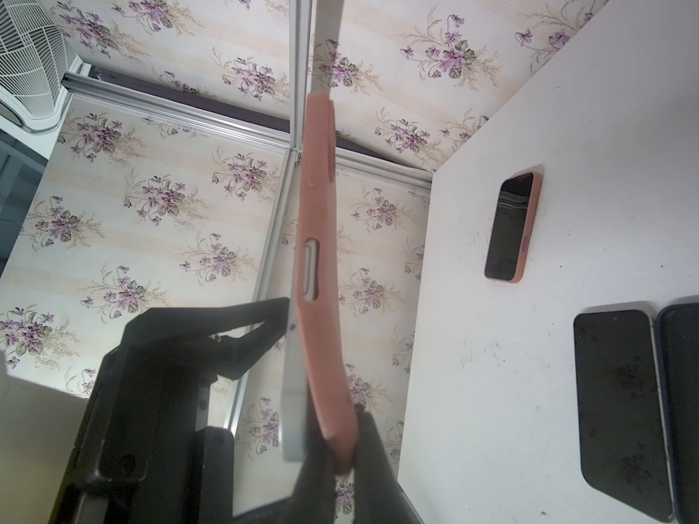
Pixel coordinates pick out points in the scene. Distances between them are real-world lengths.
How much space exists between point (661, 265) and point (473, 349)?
273mm

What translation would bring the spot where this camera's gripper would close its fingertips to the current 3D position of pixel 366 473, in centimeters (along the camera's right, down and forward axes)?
(0.7, -0.5, -2.7)

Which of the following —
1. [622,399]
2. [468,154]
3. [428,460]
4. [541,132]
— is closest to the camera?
[622,399]

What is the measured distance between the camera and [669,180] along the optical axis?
0.882ft

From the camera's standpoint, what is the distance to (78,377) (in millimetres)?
618

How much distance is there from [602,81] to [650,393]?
320 mm

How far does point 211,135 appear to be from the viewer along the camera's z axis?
29.95 inches

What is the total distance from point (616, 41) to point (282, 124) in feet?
2.205

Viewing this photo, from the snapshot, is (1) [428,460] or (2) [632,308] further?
(1) [428,460]

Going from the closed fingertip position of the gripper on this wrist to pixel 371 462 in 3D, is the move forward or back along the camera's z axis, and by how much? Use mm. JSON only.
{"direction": "back", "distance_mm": 24}

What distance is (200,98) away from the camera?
767mm

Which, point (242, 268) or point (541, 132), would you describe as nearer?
point (541, 132)

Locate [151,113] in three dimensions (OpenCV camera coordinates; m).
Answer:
(-0.506, -0.354, 0.729)

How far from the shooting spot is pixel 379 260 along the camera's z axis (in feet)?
2.658

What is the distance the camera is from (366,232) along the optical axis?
816 mm

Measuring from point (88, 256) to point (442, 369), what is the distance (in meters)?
0.815

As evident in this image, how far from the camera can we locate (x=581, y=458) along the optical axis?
29.0 centimetres

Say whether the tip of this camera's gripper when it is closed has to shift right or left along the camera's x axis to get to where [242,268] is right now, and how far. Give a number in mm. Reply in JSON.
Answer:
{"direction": "left", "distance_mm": 268}

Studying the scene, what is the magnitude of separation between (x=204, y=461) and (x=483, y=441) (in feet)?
1.351

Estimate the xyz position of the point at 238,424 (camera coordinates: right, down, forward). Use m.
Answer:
(-0.249, 0.338, 0.647)

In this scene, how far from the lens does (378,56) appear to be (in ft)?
1.874

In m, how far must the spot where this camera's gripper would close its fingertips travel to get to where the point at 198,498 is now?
0.097

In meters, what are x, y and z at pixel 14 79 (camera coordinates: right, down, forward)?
(-1.873, -0.948, 1.564)

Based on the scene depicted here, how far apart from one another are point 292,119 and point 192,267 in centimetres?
40.7

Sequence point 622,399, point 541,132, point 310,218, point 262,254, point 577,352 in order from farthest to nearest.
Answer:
point 262,254 → point 541,132 → point 577,352 → point 622,399 → point 310,218

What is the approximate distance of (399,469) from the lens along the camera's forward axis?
0.665 meters

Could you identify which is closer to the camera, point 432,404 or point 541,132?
point 541,132
